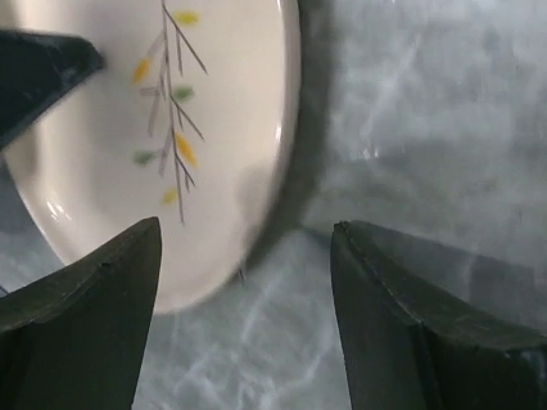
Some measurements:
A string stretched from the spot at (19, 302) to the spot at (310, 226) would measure 94 mm.
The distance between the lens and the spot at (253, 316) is 189 mm.
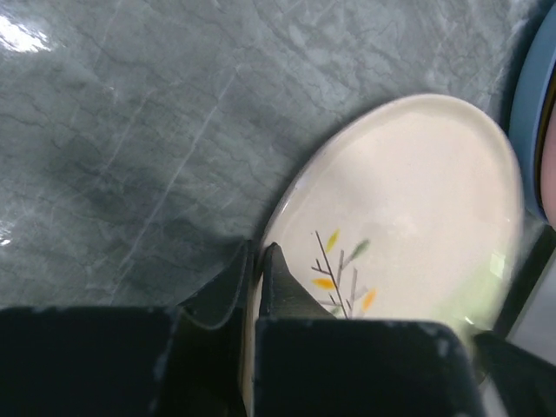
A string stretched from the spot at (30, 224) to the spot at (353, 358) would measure 116 mm.
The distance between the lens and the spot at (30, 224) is 109 mm.
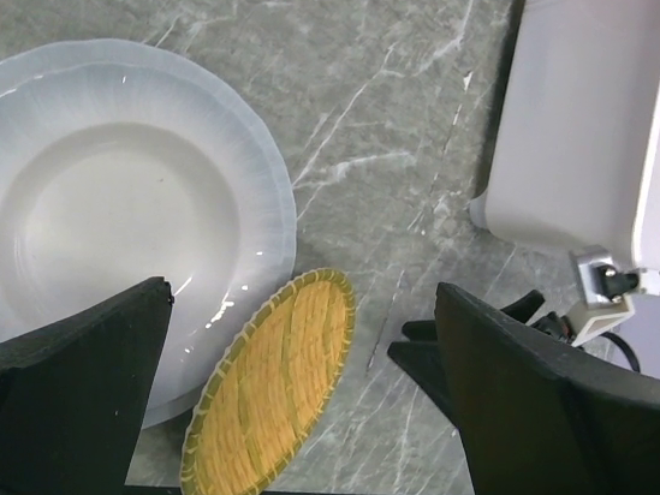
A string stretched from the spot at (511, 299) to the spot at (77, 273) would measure 493 mm.
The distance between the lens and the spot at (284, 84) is 339 mm.
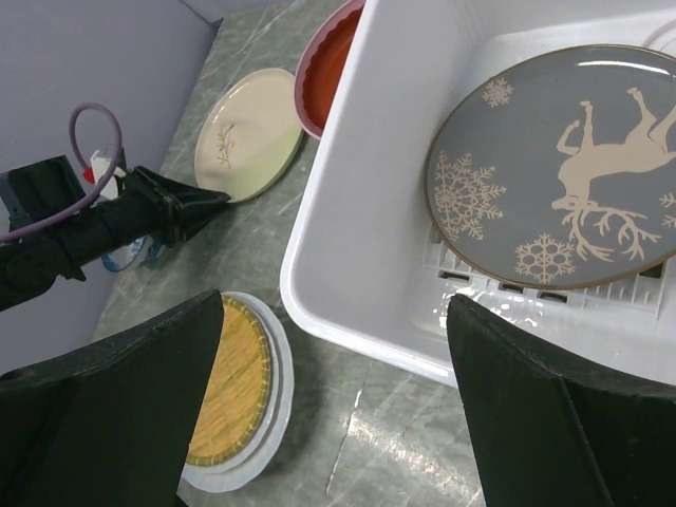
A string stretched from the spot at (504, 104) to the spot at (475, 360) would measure 316 mm.
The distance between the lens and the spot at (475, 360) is 115 mm.
